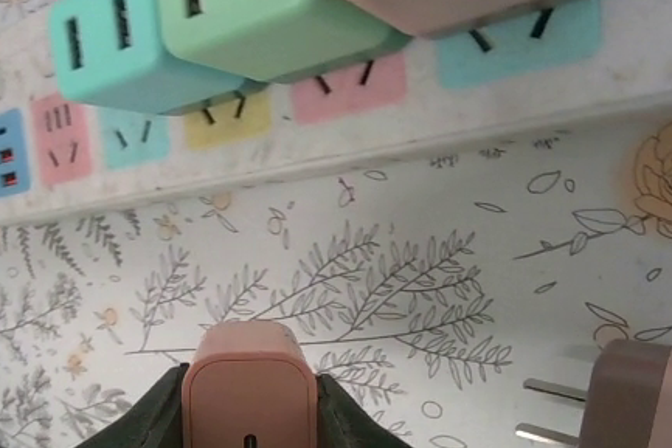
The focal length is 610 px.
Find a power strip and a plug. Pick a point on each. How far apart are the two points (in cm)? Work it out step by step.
Power strip: at (668, 48), depth ≈ 11.4 cm
Plug: at (250, 8), depth ≈ 11.7 cm
Difference in the image plane ≈ 7.9 cm
Depth difference = 11.7 − 11.4 = 0.3 cm
Total distance = √(difference in the image plane² + depth difference²) = √(7.9² + 0.3²) = 7.9 cm
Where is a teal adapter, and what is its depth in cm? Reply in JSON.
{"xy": [112, 62], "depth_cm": 14.4}
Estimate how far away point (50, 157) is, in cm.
24.1
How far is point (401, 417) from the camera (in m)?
0.198
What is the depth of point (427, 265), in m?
0.184
